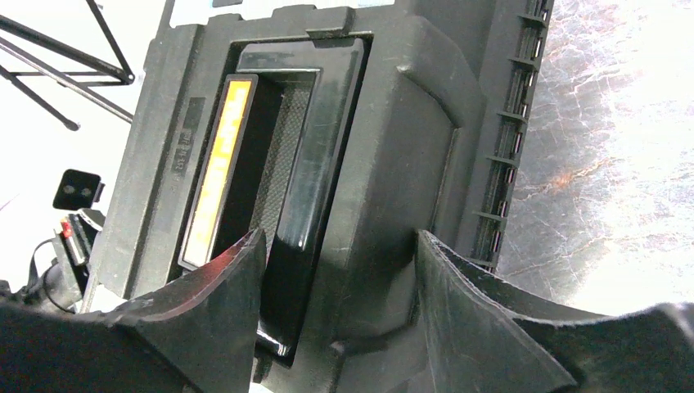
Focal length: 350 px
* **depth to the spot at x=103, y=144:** 60.8 cm.
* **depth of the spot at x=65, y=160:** 67.1 cm.
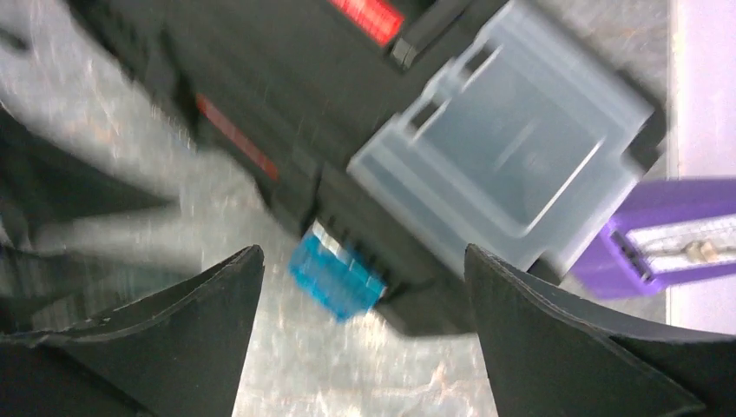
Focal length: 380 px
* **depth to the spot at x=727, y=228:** 26.5 cm.
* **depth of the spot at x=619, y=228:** 33.9 cm.
